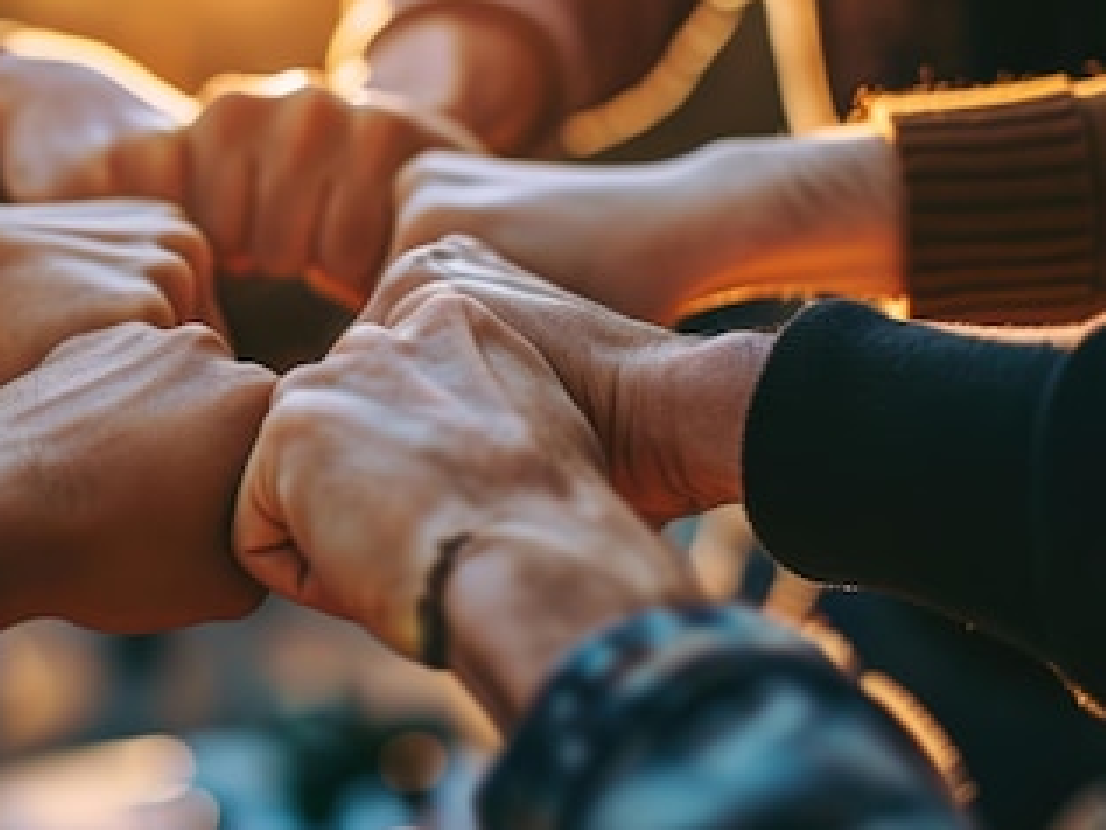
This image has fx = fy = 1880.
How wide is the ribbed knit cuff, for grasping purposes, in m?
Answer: 0.07
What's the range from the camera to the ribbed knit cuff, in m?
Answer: 0.57
